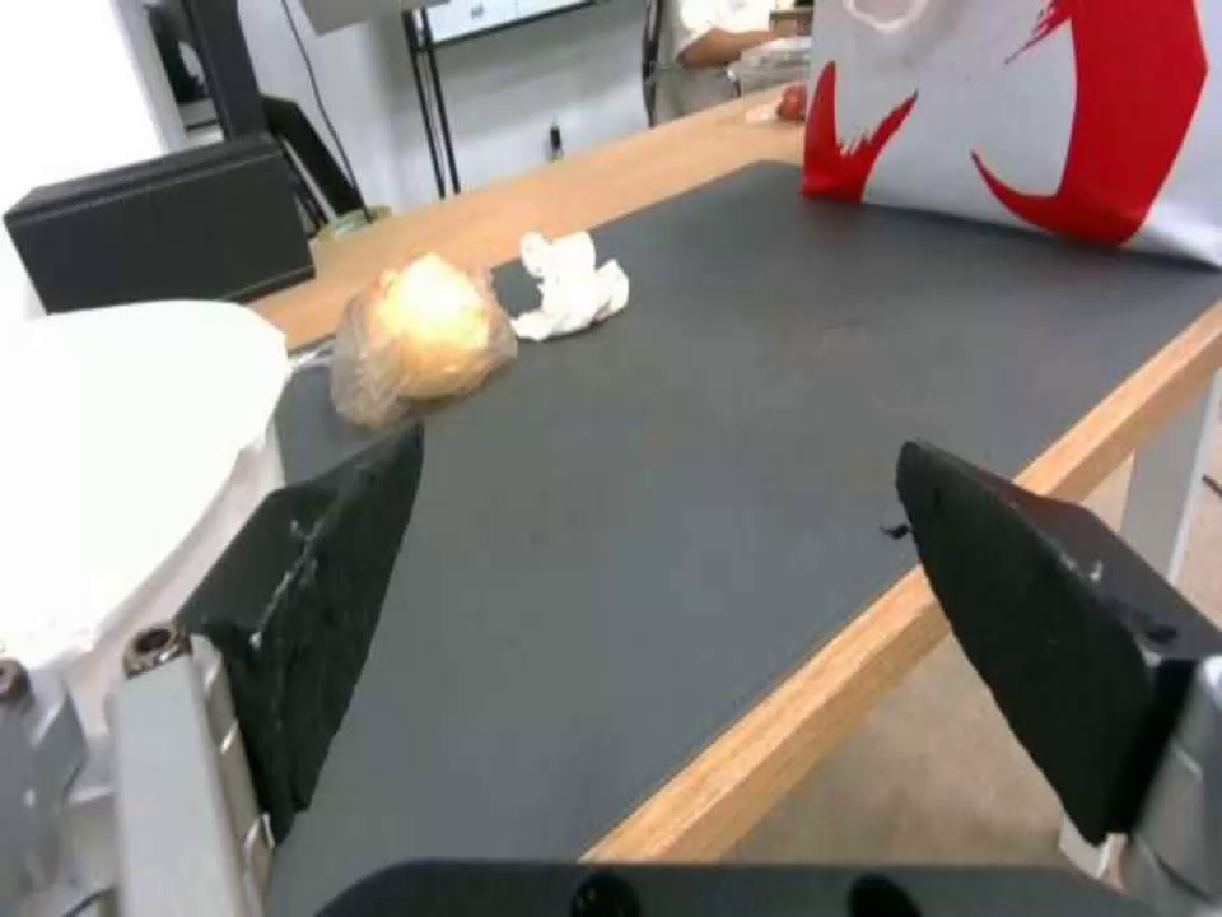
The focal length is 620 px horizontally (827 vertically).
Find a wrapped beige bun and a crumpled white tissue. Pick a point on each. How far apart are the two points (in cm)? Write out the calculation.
Wrapped beige bun: at (420, 335), depth: about 34.1 cm
Crumpled white tissue: at (573, 284), depth: about 40.1 cm
Gap across the image: about 8.8 cm
Depth gap = 40.1 - 34.1 = 6.0 cm
Total distance = sqrt(gap across the image^2 + depth gap^2) = sqrt(8.8^2 + 6.0^2) = 10.7 cm
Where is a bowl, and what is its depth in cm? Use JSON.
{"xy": [113, 459], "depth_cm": 24.3}
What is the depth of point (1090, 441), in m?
0.262
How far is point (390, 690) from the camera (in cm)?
21.8
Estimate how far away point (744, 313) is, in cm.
39.0
